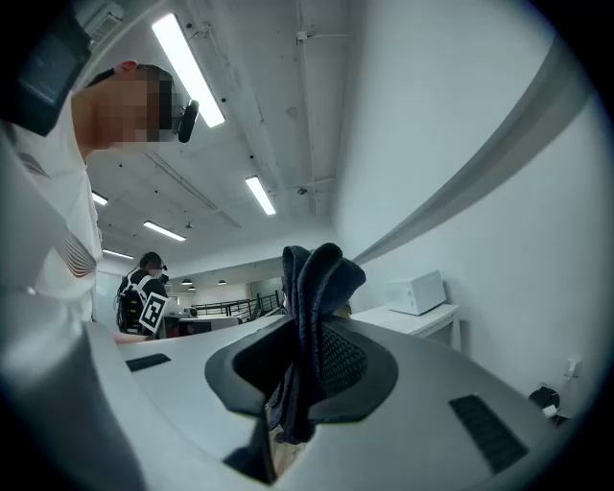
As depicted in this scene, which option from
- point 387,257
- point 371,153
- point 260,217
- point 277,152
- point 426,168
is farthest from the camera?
point 260,217

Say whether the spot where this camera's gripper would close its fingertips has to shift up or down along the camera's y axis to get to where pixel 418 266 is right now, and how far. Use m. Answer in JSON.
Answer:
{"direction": "down", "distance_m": 0.165}

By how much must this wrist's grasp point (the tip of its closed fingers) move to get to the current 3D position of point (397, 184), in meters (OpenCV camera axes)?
(0.789, -0.554, 0.944)

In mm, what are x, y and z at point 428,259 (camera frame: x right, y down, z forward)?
(1084, 138, 1042)

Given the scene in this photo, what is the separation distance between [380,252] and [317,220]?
103.87 inches

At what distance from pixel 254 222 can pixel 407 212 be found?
4.285m

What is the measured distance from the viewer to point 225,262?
14.126 feet

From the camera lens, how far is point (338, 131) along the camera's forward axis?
1.812 metres

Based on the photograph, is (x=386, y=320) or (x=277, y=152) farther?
(x=277, y=152)

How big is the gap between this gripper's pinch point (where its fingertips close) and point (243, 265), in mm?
4707

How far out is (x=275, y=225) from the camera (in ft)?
14.521

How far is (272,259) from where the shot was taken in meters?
4.330

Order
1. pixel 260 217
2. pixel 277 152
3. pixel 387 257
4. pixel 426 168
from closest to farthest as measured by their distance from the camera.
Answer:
pixel 426 168 → pixel 387 257 → pixel 277 152 → pixel 260 217

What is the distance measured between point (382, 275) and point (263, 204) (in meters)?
2.524

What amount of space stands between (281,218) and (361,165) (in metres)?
3.207

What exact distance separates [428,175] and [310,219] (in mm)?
3740

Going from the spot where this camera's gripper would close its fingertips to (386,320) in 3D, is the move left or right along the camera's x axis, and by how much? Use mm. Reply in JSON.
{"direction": "right", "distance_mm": 619}

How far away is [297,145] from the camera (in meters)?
2.168

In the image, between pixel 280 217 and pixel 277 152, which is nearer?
pixel 277 152

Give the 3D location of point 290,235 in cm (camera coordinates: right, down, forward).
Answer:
(-44.7, -25.2, 432.2)

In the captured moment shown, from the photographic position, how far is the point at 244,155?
219.8 centimetres

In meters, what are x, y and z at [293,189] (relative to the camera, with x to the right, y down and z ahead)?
(-0.240, -1.094, 2.794)

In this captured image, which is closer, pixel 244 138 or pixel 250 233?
pixel 244 138

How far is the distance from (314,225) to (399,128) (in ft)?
11.725

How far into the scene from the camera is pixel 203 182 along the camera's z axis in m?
2.481

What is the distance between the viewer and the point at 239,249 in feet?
14.291

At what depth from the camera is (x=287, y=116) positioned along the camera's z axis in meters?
1.656
